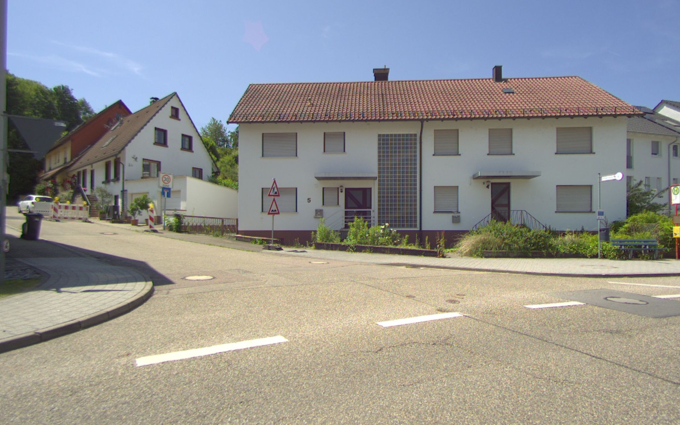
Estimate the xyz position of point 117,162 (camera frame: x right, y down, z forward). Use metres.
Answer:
(-16.25, -3.50, 28.38)

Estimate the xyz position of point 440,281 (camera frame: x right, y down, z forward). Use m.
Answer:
(2.35, 1.55, 8.99)

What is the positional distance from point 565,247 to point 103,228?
22.0m

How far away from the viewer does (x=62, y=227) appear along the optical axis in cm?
1923

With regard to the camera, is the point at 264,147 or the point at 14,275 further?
the point at 264,147

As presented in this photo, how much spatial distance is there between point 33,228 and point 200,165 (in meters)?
20.1

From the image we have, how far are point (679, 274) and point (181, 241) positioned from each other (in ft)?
58.8

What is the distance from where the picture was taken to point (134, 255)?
38.1 ft

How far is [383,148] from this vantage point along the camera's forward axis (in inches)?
778

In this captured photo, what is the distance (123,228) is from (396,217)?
14.7 meters

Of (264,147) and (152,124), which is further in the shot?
(152,124)

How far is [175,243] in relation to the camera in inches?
619

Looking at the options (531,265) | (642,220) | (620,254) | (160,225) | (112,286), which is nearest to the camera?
(112,286)

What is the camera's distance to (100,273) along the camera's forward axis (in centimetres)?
798

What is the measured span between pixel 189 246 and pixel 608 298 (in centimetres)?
1356

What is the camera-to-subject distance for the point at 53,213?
24.5 metres

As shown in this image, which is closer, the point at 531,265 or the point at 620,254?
the point at 531,265

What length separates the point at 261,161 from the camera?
65.5 ft

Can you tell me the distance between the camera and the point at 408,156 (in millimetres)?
19756

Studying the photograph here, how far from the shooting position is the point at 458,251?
15358 millimetres

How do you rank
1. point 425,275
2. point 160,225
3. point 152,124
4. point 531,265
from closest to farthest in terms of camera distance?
point 425,275, point 531,265, point 160,225, point 152,124

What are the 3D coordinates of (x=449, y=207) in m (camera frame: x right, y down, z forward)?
(5.57, -0.23, 19.48)

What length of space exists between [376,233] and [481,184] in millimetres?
6538
